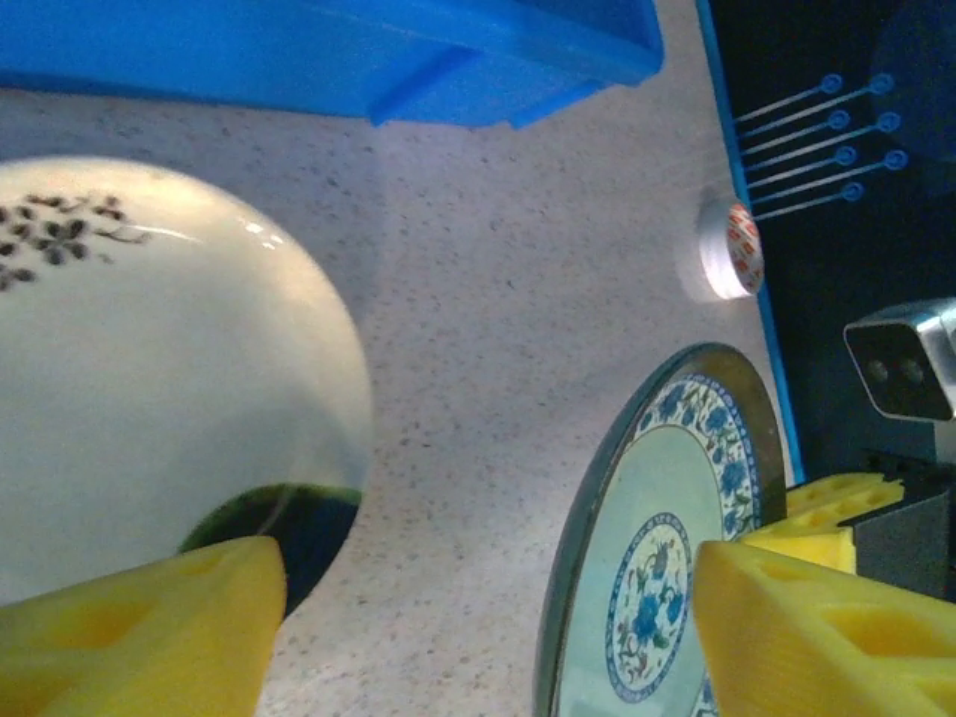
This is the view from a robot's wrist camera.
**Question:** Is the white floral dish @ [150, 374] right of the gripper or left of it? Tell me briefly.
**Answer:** For the white floral dish @ [150, 374], it's left.

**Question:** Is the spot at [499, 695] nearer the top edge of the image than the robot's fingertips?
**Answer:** Nope.

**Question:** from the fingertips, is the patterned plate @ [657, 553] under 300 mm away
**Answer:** yep

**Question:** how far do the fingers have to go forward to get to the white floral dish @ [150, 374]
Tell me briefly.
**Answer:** 89 mm more.

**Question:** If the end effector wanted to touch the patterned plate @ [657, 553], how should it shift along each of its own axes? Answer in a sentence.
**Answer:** It's 54 mm right, 65 mm down and 68 mm forward in the gripper's frame.

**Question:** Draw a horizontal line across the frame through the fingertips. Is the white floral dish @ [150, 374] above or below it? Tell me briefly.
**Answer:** In the frame, the white floral dish @ [150, 374] is above the fingertips.

